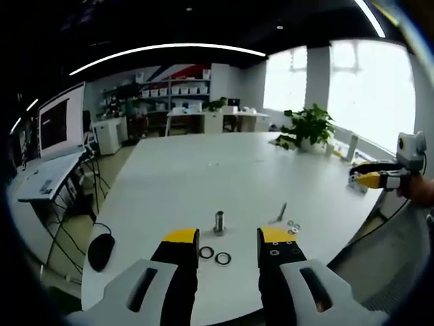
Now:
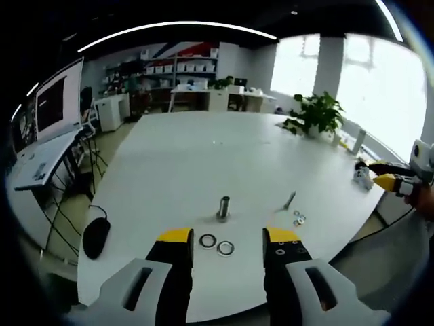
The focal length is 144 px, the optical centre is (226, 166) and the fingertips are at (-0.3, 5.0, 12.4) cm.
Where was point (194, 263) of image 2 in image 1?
[199, 265]
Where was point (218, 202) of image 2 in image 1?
[214, 217]
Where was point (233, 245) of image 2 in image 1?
[230, 256]
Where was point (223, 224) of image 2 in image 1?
[220, 237]
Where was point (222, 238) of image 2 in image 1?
[220, 249]
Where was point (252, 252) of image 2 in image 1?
[248, 262]
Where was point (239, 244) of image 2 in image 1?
[235, 254]
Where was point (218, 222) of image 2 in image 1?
[215, 235]
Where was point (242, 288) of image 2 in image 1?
[240, 295]
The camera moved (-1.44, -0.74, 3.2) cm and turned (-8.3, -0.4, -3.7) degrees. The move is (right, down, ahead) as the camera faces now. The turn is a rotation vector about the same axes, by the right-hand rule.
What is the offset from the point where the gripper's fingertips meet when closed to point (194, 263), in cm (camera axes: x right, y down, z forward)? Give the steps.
Match in image 1: (199, 265)
Lens distortion: too large to triangulate
Estimated depth ≈ 21.6 cm
Right of the camera ≈ -5.8 cm
Down from the camera ≈ 18.0 cm
From the fingertips = (right, down, depth) - fingertips = (-5.8, 18.0, 21.6) - (-0.3, 5.0, 12.4) = (-5.5, 13.0, 9.2) cm
Would closing now pinch that exact spot? no
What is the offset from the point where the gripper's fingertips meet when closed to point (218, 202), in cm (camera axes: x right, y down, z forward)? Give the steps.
Match in image 1: (214, 217)
Lens distortion: small
Without the rotation = (214, 217) rotated by (8.3, 0.4, 3.7) degrees = (213, 194)
Parallax in y = 194 - 202 = -8 px, too small to triangulate
Estimated depth ≈ 35.3 cm
Right of the camera ≈ -1.9 cm
Down from the camera ≈ 9.0 cm
From the fingertips = (right, down, depth) - fingertips = (-1.9, 9.0, 35.3) - (-0.3, 5.0, 12.4) = (-1.6, 4.0, 22.9) cm
Would closing now pinch that exact spot? no
